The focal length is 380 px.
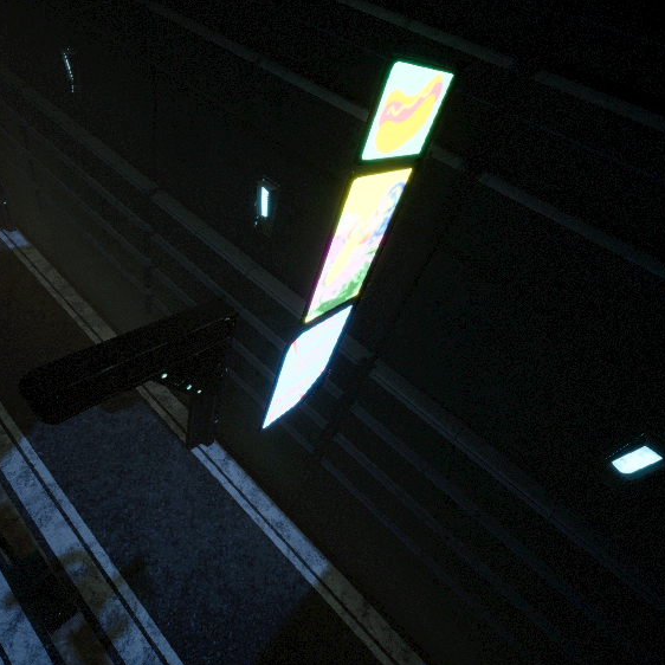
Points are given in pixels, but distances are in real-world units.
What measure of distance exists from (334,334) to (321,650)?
725 cm

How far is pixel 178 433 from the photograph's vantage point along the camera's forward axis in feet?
34.5

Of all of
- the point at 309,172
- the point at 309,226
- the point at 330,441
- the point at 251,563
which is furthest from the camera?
the point at 251,563

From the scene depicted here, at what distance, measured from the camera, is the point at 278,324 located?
6.96 meters

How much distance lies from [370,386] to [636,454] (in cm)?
333

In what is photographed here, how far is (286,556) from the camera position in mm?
9113

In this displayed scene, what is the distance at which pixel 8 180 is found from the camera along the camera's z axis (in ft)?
44.3

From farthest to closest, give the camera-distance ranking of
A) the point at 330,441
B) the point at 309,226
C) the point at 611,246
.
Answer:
the point at 330,441 > the point at 309,226 > the point at 611,246

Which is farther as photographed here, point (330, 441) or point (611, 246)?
point (330, 441)

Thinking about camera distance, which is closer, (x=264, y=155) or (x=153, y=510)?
(x=264, y=155)

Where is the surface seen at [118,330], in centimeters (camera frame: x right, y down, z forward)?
(-720, -6, 1249)

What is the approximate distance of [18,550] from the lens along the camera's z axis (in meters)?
7.57

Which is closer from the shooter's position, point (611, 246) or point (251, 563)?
point (611, 246)

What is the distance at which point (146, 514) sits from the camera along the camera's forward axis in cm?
882

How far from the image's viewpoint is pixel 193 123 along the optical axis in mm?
6617

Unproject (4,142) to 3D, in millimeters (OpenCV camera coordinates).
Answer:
(-10475, -6047, 11792)

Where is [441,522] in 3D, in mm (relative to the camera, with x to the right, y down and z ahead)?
(1817, 3173, 6340)

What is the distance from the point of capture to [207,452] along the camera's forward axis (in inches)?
409

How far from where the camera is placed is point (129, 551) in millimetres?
8172

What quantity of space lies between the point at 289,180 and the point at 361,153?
2959 mm

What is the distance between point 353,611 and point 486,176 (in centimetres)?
943

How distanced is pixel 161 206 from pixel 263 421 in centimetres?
529

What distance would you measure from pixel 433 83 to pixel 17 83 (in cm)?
1234
